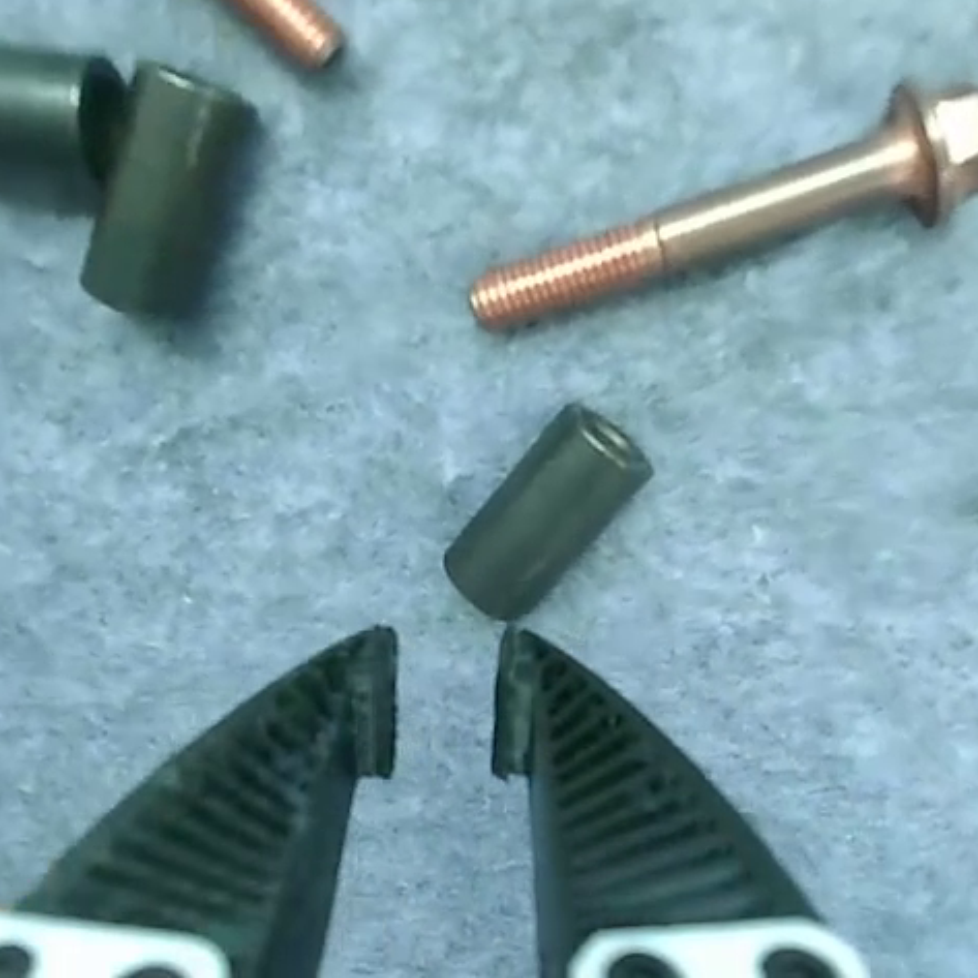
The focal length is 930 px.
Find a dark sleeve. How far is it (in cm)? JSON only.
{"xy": [548, 509], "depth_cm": 14.6}
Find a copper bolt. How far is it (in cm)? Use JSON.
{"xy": [741, 203], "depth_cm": 13.4}
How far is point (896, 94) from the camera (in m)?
0.130
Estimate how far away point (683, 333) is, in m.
0.148
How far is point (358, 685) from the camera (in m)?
0.113
